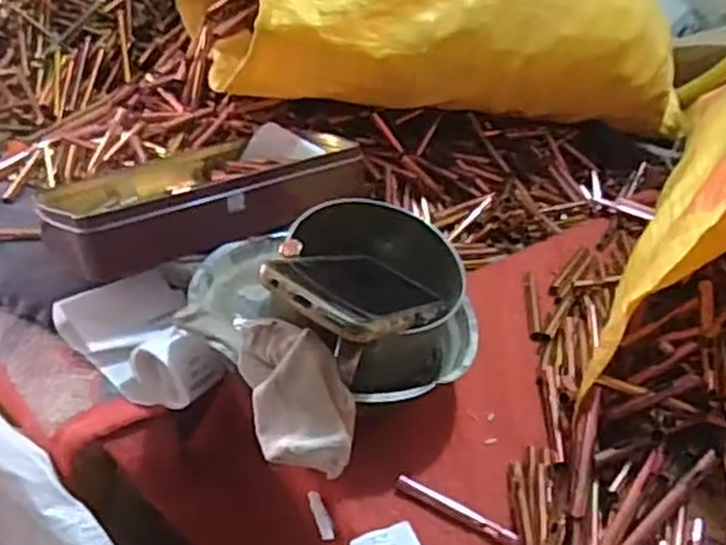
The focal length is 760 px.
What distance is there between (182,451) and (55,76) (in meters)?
0.561

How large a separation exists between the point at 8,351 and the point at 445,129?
56.6 cm

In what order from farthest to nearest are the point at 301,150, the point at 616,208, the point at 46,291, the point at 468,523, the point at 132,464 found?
1. the point at 616,208
2. the point at 301,150
3. the point at 46,291
4. the point at 132,464
5. the point at 468,523

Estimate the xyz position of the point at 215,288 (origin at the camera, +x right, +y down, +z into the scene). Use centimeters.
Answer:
(-11.1, 1.2, 56.6)

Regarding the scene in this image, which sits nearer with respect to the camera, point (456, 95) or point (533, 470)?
point (533, 470)

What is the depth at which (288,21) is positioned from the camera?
64.9 centimetres

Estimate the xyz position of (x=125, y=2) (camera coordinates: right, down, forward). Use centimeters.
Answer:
(-29.0, -33.0, 93.0)

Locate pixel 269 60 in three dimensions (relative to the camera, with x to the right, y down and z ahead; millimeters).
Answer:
(-82, -187, 674)

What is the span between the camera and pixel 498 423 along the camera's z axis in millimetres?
551

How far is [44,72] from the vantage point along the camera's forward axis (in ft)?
3.005

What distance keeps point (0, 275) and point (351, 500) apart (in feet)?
1.260

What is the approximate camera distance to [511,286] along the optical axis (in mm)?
688

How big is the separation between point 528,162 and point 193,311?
1.668 feet

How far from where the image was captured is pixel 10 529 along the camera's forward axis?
52.1 centimetres

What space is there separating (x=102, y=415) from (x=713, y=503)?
409mm

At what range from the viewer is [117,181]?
69.9cm

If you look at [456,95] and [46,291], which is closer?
[46,291]

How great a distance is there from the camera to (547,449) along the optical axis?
0.528 meters

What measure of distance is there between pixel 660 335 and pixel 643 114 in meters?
0.431

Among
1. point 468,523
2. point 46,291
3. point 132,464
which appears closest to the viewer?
point 468,523

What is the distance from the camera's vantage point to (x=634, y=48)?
814 millimetres

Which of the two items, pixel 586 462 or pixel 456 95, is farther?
pixel 456 95

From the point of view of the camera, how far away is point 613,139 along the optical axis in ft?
3.217
